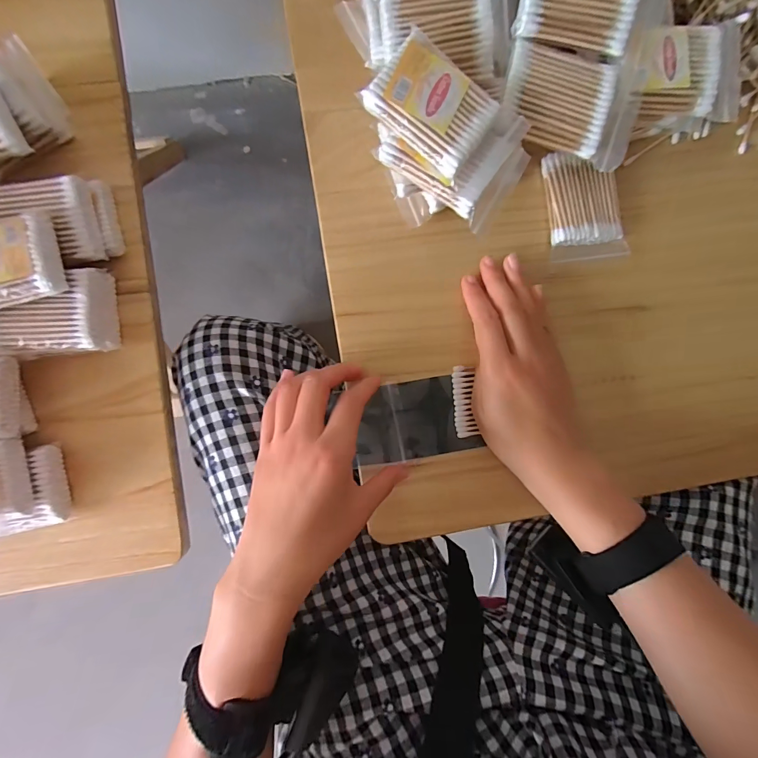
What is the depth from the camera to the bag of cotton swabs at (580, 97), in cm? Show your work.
Opposite edges: (505, 90), (634, 124)
Real size across the view: about 8.9 cm
Apparent size = sqrt((634 - 505)^2 + (124 - 90)^2) = 133 px
Focal length: about 370 px
Distance from the camera = focal length * real size / apparent size = 370 * 8.9 / 133 = 24.8 cm
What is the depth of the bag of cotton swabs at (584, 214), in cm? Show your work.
Opposite edges: (572, 155), (584, 260)
Real size across the view: about 8.6 cm
Apparent size = sqrt((584 - 572)^2 + (260 - 155)^2) = 106 px
Distance from the camera = focal length * real size / apparent size = 370 * 8.6 / 106 = 30.0 cm
